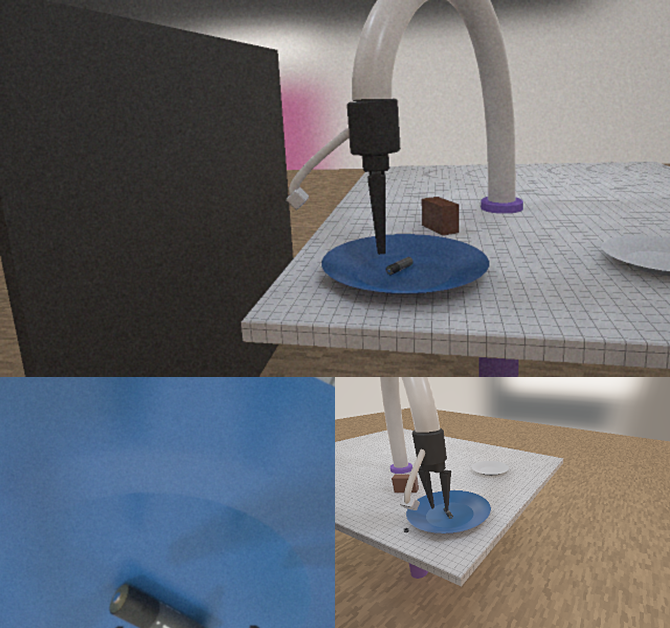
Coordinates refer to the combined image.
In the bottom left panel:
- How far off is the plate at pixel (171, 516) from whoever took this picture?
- Roughly 0.137 meters
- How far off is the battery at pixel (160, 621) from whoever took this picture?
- Roughly 0.156 meters
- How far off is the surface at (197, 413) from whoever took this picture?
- Roughly 0.099 meters
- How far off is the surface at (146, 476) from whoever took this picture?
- Roughly 0.124 meters
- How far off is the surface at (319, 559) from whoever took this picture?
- Roughly 0.146 meters
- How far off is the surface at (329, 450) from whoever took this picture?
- Roughly 0.104 meters
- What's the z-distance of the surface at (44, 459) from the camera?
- Roughly 0.114 meters
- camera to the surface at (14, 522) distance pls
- Roughly 0.137 meters
